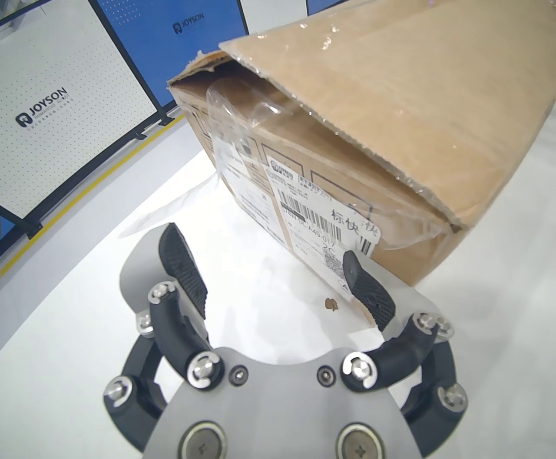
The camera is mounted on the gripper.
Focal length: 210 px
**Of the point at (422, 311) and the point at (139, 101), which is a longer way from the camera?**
Looking at the point at (422, 311) and the point at (139, 101), the one further back is the point at (139, 101).

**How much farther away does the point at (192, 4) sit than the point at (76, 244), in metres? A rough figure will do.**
The extra depth of the point at (192, 4) over the point at (76, 244) is 0.5 metres.

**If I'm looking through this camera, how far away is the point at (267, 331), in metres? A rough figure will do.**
The estimated depth of the point at (267, 331) from the camera is 0.2 metres.

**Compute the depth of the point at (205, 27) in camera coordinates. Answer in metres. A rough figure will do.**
In this image, the depth of the point at (205, 27) is roughly 2.0 metres.

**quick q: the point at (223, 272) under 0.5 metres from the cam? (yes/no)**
Yes.

